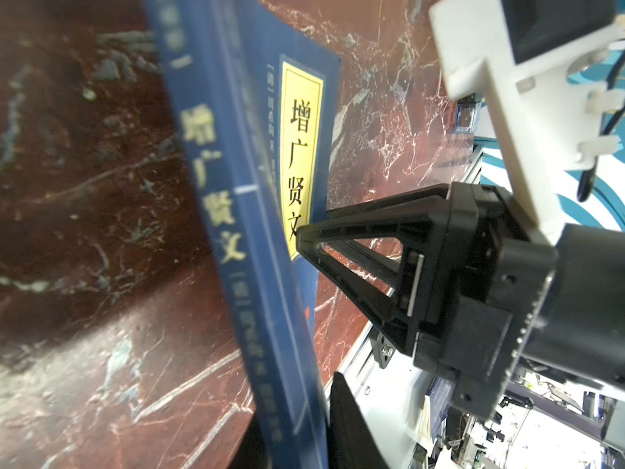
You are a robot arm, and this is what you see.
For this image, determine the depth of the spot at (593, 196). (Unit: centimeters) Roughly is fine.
44 centimeters
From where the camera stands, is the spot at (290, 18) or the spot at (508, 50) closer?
The spot at (508, 50)
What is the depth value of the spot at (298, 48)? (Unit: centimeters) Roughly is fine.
13 centimeters
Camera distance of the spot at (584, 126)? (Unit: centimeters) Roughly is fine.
9 centimeters
